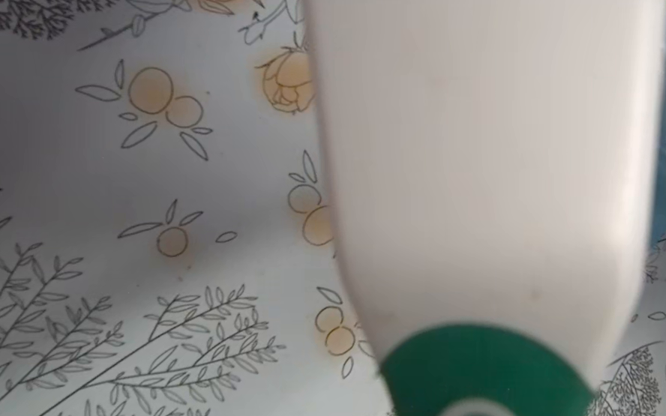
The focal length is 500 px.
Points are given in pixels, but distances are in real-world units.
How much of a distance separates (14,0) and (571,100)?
16.7 centimetres

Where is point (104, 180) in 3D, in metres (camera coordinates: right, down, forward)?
(-0.061, -0.008, 0.170)

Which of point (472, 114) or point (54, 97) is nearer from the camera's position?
point (472, 114)

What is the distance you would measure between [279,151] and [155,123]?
0.035 m

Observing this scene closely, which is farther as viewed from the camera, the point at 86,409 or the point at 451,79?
the point at 86,409

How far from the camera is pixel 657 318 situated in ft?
0.595

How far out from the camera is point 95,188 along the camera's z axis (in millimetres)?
170

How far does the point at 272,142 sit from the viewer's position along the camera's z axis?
0.170m

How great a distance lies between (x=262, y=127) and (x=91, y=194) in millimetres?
49

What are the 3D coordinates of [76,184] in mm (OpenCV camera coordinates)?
(-68, -7, 170)

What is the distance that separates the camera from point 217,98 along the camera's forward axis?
0.553ft

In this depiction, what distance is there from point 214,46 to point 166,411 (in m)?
0.105

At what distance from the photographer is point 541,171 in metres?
0.043

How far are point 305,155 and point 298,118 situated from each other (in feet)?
0.036

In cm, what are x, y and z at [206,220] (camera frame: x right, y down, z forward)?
(-3.5, 0.3, 17.2)

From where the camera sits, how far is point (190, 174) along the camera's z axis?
0.559 ft

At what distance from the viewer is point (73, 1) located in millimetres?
165

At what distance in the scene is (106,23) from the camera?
6.53 inches

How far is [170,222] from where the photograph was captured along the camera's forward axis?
17.2 centimetres

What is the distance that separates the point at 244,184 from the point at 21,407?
82mm
